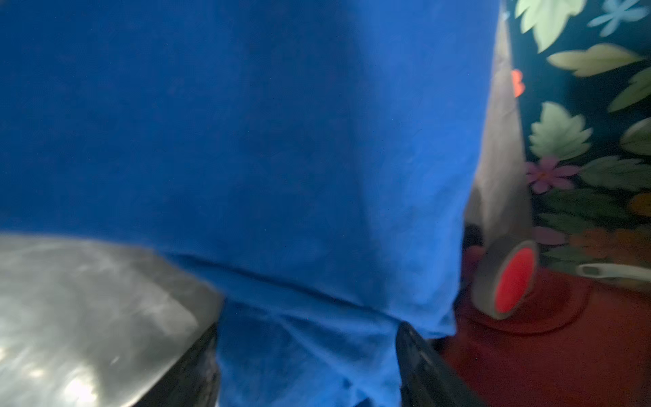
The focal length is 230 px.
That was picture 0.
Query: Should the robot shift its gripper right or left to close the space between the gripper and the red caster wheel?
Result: right
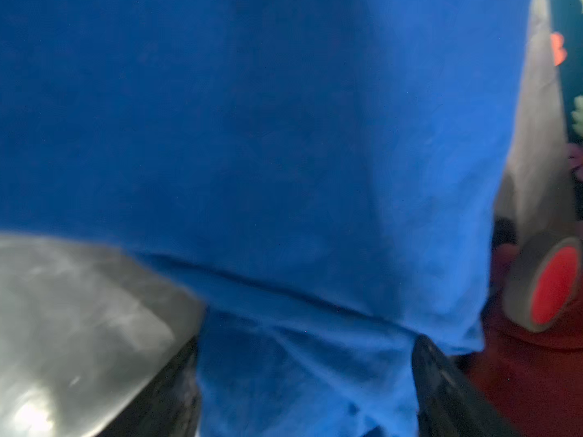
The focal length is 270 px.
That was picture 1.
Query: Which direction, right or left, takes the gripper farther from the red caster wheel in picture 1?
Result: left
